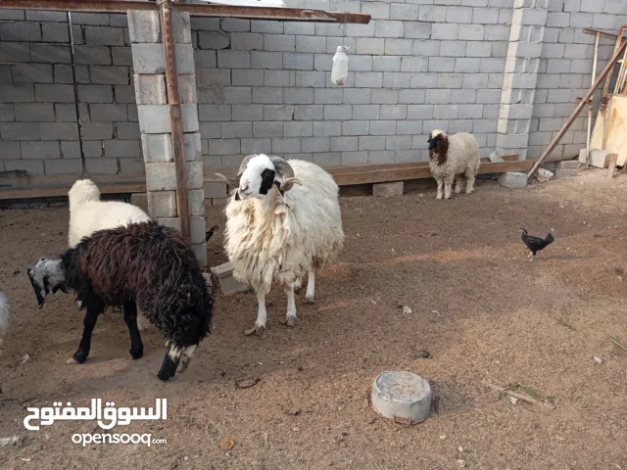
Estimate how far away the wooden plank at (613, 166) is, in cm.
678.4
